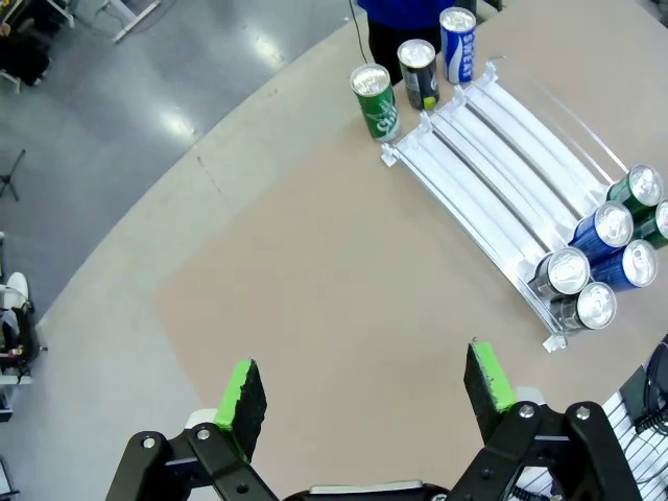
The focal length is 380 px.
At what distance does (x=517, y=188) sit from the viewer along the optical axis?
505 mm

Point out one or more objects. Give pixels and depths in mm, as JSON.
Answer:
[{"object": "rack", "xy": [491, 137], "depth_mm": 529}]

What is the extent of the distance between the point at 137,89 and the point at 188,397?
6.220 ft

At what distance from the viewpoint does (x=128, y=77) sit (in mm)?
2115

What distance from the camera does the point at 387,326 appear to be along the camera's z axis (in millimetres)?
524

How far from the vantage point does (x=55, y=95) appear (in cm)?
237.8

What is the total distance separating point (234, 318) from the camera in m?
0.59

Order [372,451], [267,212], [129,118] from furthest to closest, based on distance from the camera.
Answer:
1. [129,118]
2. [267,212]
3. [372,451]

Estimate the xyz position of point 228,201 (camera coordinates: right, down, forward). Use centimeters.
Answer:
(-48.7, -24.6, 168.8)

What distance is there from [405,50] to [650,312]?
53.1 centimetres

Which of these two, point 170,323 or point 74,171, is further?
point 74,171

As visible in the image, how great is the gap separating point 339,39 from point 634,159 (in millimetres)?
1661

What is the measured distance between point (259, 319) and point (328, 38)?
1.71 meters

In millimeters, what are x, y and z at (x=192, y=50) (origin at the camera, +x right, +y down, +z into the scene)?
(-874, -1270, 1995)

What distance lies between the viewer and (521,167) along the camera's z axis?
0.51 m

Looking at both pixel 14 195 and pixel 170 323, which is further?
pixel 14 195

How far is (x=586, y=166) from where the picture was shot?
0.48m

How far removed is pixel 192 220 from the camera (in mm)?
1719
